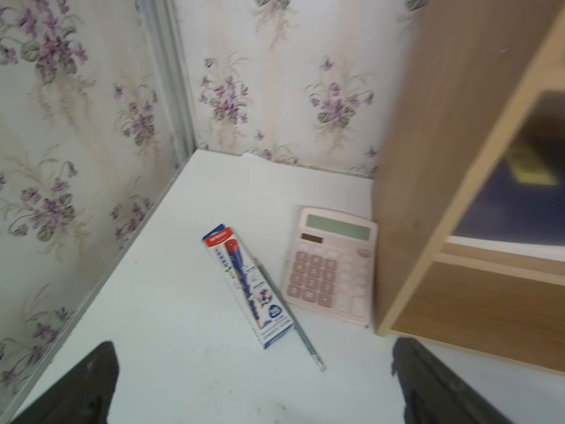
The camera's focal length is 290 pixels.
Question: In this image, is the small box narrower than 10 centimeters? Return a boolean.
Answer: True

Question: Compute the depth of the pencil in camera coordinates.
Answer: 36.2 centimeters

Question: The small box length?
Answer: 19.2 centimeters

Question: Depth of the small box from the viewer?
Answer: 37.8 centimeters

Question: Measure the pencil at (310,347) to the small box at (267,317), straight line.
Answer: 6.3 centimeters

